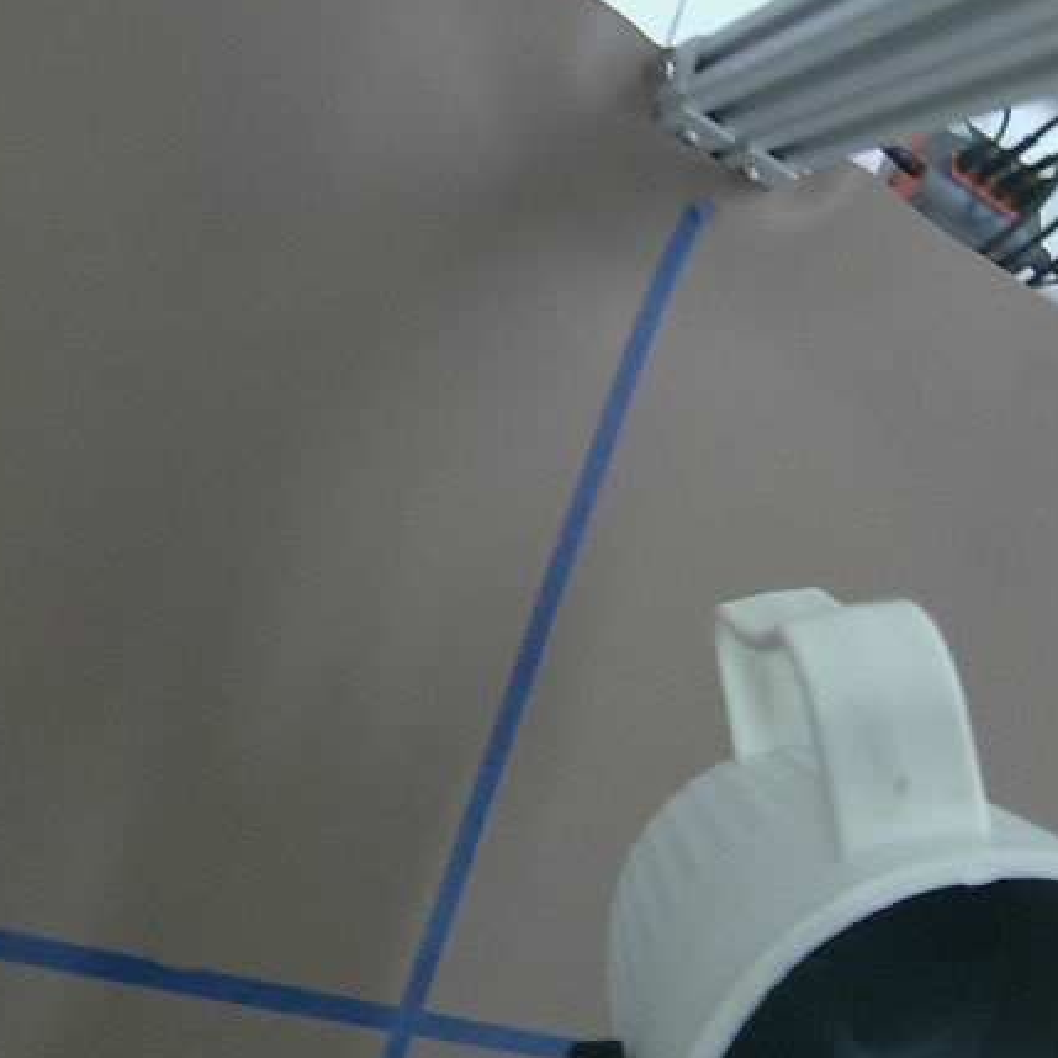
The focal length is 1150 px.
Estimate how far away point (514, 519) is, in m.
0.460
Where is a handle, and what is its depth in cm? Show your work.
Position in the image: (857, 684)
Opposite edges: (832, 601), (871, 850)
Apparent size = √((871 - 832)² + (850 - 601)²) = 252 px
Physical size ≈ 3.0 cm
Depth = focal length × physical size / apparent size = 1150 × 3.0 / 252 = 13.7 cm
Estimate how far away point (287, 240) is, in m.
0.414
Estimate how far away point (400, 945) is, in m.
0.451
